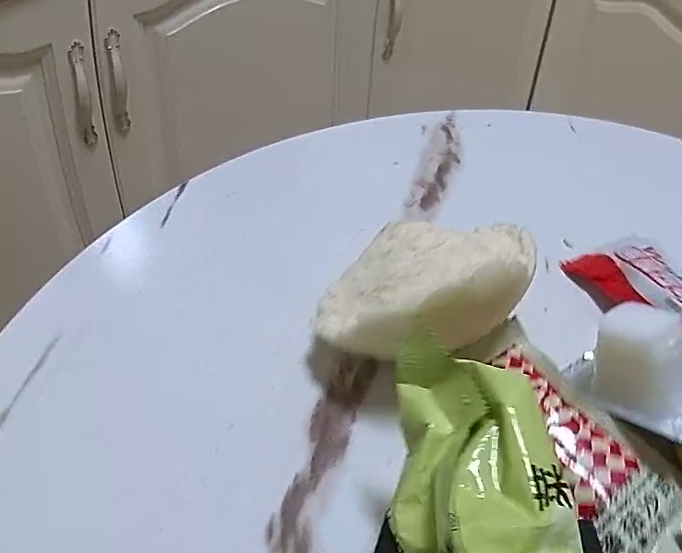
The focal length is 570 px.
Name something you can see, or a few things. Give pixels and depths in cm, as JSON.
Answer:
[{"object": "round white marble-veined desk", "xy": [116, 437], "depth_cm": 16.1}, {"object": "green foil snack packet", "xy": [495, 527], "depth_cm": 8.2}]

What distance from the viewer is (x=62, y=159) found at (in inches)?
27.50

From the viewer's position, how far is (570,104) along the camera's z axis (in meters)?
1.118

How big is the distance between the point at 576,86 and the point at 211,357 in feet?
3.666

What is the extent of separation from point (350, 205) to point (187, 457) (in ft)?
0.433

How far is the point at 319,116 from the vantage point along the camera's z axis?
0.925 metres

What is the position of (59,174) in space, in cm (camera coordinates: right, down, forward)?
(-37.4, -14.8, 70.5)

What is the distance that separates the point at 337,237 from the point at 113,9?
0.587m

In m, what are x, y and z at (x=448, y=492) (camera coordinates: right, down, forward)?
(0.017, 0.034, 0.087)

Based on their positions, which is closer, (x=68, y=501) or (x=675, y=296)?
(x=68, y=501)

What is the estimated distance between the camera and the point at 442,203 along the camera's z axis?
25.3 cm

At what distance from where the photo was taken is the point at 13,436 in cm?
16.2

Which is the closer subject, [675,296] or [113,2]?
[675,296]

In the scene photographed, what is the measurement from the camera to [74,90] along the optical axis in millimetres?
659

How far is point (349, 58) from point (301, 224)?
728 millimetres

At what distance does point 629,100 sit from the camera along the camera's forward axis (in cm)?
100.3

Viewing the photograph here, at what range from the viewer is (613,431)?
15.4 cm
